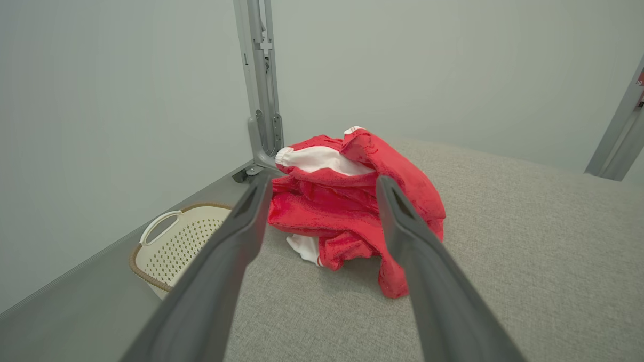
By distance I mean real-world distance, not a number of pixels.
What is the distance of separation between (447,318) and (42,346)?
0.797 meters

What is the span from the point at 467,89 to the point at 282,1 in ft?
2.065

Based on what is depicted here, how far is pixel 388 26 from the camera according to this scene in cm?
70.9

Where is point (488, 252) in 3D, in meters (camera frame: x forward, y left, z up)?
(0.266, -0.168, -0.072)

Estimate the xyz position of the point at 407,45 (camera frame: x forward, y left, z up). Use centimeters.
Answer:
(70.8, -23.7, 37.8)

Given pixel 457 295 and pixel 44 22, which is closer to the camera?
pixel 457 295

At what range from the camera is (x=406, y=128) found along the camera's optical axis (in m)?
0.824

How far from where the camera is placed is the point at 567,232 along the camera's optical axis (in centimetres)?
28.3

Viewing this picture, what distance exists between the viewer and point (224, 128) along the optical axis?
34.23 inches

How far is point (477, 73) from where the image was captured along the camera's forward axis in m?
0.663

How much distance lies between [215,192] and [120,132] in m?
0.384

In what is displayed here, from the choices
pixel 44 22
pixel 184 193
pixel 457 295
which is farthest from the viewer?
pixel 184 193

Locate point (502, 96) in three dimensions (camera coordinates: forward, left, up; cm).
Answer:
(66.0, -46.3, 21.7)

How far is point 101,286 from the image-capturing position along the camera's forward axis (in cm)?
61.0

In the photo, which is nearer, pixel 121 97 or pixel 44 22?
pixel 44 22

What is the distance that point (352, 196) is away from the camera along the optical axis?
24.4 centimetres

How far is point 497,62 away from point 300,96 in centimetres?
61.0

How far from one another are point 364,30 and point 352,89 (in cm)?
17.6

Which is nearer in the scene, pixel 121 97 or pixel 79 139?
pixel 79 139

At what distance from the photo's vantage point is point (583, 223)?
0.293 meters

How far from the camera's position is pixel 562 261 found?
0.253 metres

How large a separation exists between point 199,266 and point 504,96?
809mm

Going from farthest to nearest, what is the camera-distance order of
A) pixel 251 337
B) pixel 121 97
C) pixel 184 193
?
pixel 184 193 → pixel 121 97 → pixel 251 337
